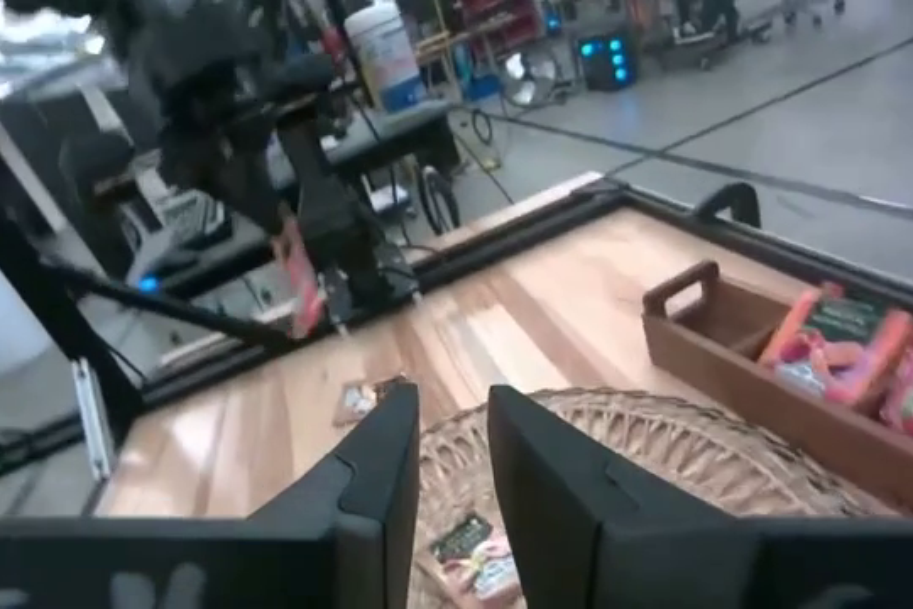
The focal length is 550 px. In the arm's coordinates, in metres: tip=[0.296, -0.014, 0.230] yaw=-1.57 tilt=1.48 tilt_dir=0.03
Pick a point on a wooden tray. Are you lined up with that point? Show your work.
Wooden tray: pixel (896, 481)
Going straight down, the gripper lands: below the picture
Gap right in the picture ≈ 0.190 m
Gap up in the picture ≈ 0.127 m
Picture right, in the arm's axes = (cos(yaw), sin(yaw)) = (cos(-1.57), sin(-1.57)) = (0.001, -1.000)
Picture up, in the arm's axes = (-sin(yaw), cos(yaw)) = (1.000, 0.001)
Move = gap right × picture right + gap up × picture up = 0.190 × (0.001, -1.000) + 0.127 × (1.000, 0.001) = (0.127, -0.190) m
Target = tip + move = (0.296, -0.014) + (0.127, -0.190) = (0.423, -0.204) m
Length of the move = √(0.127² + (-0.190)²) = 0.229 m
Lined up (within 0.02 m)? 0.229 ≥ 0.02, so no
